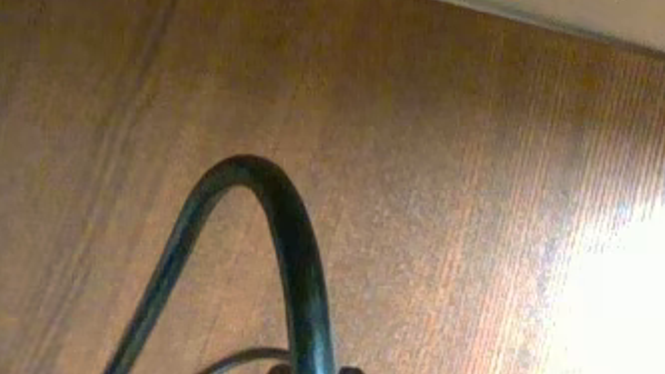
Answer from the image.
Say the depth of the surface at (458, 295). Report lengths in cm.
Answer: 36.0 centimeters
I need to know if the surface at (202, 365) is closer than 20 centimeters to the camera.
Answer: no
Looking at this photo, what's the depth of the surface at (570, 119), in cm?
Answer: 37.2 centimeters
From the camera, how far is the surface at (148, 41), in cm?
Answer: 40.5 centimeters
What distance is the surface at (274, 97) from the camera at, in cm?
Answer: 39.1 centimeters
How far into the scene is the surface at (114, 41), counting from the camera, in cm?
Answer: 40.8 centimeters
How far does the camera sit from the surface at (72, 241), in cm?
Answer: 38.5 centimeters
